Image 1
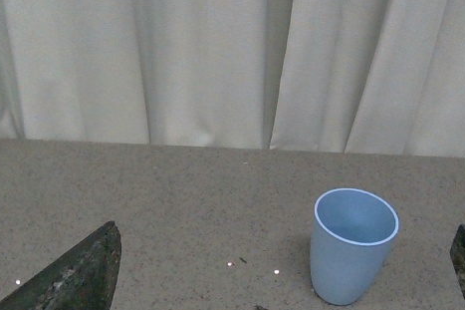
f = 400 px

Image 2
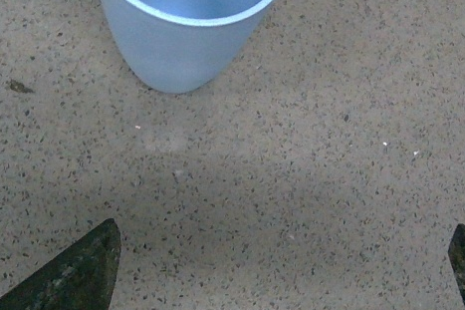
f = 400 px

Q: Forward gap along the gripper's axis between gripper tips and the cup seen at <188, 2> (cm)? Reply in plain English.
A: The axial distance from the jaws to the cup seen at <188, 2> is 17.2 cm.
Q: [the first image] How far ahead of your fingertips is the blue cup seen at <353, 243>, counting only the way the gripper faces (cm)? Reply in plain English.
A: Depth-wise, along the approach, the blue cup seen at <353, 243> lies in front of the fingers by 17.9 cm.
